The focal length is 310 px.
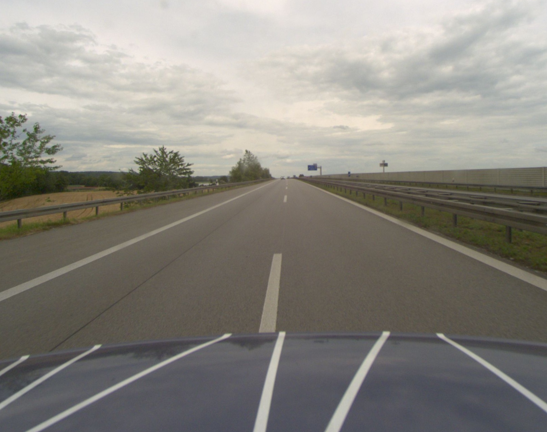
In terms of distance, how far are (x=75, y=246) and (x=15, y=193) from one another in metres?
9.31

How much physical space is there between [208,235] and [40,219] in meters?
6.21

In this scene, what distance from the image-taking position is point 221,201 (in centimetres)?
2112

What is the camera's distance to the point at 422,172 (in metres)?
43.6

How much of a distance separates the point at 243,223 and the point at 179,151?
1960 cm

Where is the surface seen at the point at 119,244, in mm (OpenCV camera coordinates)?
(-4080, 715, 8473)

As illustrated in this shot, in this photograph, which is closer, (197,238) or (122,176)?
(197,238)

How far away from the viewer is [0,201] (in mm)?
13441

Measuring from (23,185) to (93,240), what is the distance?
813cm

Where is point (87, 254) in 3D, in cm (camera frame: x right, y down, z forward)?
(-431, 86, 747)

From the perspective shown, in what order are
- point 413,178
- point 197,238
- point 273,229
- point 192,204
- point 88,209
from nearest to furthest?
point 197,238 < point 273,229 < point 88,209 < point 192,204 < point 413,178

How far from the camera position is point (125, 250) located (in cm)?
767

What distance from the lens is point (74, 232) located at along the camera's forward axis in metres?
10.7

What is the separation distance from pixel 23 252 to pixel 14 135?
34.7 ft

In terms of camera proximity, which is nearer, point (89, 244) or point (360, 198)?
point (89, 244)

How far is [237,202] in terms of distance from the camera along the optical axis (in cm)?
1973

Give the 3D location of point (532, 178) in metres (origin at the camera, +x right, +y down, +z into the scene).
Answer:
(21.30, -3.09, 24.41)

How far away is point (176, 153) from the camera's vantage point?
32.1 m

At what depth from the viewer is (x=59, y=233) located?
416 inches

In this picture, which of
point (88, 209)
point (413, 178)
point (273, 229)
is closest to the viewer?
point (273, 229)

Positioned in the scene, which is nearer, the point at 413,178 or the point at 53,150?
the point at 53,150

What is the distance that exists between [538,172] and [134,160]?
113 feet

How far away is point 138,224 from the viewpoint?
39.3ft
